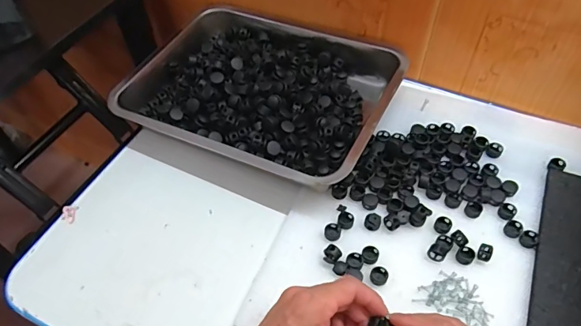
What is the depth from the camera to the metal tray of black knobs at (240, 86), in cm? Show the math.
Edge pixels: (109, 108), (405, 57)
Actual size across the line of sight: about 37.8 cm
Size in pixels = sqrt((405 - 109)^2 + (108 - 57)^2) = 300 px
Focal length: about 440 px
Depth = focal length * actual size / size in pixels = 440 * 37.8 / 300 = 55.4 cm
